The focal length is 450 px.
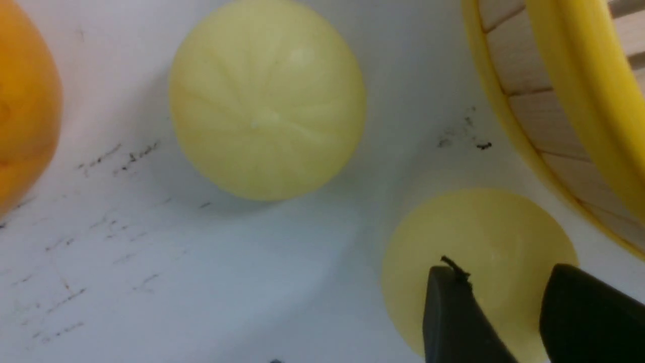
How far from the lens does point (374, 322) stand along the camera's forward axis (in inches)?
6.17

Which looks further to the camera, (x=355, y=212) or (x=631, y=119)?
(x=355, y=212)

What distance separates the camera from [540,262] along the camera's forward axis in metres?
0.118

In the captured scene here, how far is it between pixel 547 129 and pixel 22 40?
0.136m

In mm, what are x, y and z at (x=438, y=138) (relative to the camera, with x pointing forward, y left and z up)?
(148, -37, 16)

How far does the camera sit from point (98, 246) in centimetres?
16.1

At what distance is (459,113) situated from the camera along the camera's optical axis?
5.75 inches

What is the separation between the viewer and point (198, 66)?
0.118 metres

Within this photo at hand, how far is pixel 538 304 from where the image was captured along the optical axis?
114 mm

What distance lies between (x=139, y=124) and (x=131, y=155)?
11 mm

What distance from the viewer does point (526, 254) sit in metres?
0.118

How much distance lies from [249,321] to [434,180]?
0.080 metres

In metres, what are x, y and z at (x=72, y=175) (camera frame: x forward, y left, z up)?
(0.158, 0.087, 0.004)

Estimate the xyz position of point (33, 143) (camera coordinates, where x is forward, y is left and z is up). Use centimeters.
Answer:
(12.5, 8.0, 1.2)

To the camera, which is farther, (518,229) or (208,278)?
(208,278)

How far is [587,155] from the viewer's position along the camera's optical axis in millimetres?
105

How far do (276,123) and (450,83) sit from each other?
0.207 feet

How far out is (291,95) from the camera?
0.377 ft

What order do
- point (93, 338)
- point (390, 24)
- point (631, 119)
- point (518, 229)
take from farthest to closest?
point (93, 338)
point (390, 24)
point (518, 229)
point (631, 119)

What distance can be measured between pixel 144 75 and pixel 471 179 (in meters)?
0.113

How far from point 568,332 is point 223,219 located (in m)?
0.106

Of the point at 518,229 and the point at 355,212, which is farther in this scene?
the point at 355,212

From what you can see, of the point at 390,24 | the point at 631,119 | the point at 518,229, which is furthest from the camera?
the point at 390,24
